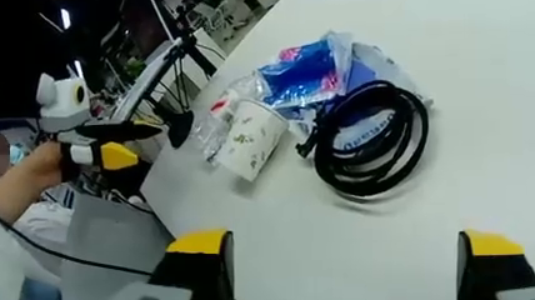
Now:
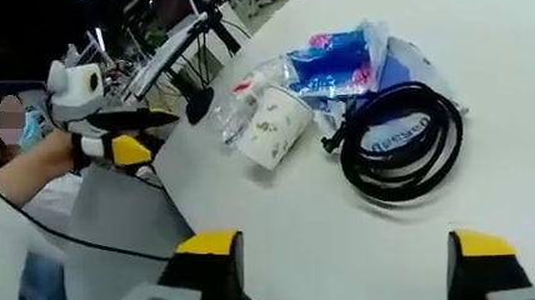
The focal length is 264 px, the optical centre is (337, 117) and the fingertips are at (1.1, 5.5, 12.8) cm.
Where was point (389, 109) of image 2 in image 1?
[358, 110]
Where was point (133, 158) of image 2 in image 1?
[121, 162]
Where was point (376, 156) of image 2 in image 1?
[348, 154]
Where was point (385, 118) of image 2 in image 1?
[355, 118]
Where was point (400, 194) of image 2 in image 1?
[373, 188]
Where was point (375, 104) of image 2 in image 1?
[344, 106]
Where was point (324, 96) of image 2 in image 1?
[296, 106]
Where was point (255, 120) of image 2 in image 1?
[232, 133]
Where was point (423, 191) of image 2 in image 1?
[394, 183]
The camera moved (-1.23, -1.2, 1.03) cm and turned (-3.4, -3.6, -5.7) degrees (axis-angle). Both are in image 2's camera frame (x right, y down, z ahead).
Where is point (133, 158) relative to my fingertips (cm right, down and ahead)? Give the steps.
Same point in image 1: (121, 162)
Lens distortion: too large to triangulate
Depth ≈ 20.5 cm
Right of the camera ≈ -20.7 cm
Down from the camera ≈ 4.2 cm
From the fingertips = (right, down, depth) - fingertips = (-20.7, 4.2, 20.5) - (1.1, 5.5, 12.8) = (-21.8, -1.3, 7.7) cm
Between the fingers? no
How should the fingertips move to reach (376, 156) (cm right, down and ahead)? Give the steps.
Same point in image 1: (348, 154)
Lens distortion: small
With the camera's turn undone = (348, 154) rotated by (3.4, 3.6, 5.7) degrees = (362, 140)
Disparity in y = 140 - 156 = -16 px
Pixels from centre = 140 - 117 = 23 px
Depth = (focal length × move down - pixels from centre × move ahead) / disparity = (264 × (-1.2) - 23 × 1.03) / (-16) = (-316.8 - 23.69) / (-16) = -340.49 / (-16) = 21.3 cm
Right of the camera ≈ 3.2 cm
Down from the camera ≈ 3.3 cm
From the fingertips = (right, down, depth) - fingertips = (3.2, 3.3, 21.3) - (1.1, 5.5, 12.8) = (2.1, -2.2, 8.5) cm
Between the fingers? no
